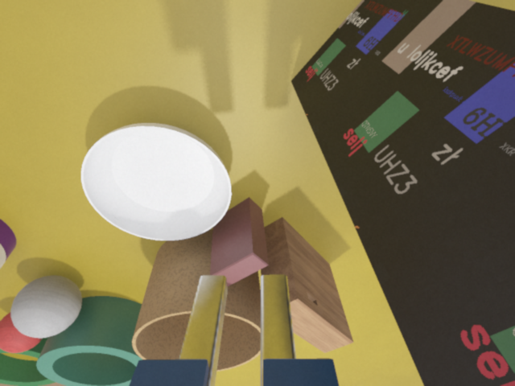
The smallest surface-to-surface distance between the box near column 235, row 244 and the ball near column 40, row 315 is 13.7 cm.
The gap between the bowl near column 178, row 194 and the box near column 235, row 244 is 1.1 cm.
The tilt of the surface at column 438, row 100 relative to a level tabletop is 90 degrees.
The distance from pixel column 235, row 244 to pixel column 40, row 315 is 16.9 cm.
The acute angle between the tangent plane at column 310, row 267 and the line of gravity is 0 degrees.
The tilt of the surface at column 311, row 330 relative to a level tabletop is 0 degrees.
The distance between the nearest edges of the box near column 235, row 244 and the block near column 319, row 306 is 1.8 cm.
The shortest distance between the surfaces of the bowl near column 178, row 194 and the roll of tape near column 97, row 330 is 12.2 cm.
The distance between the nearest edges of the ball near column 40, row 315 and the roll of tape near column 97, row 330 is 0.5 cm.
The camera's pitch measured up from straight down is 39 degrees.
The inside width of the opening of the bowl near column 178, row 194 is 8.8 cm.
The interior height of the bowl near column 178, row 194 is 1.8 cm.
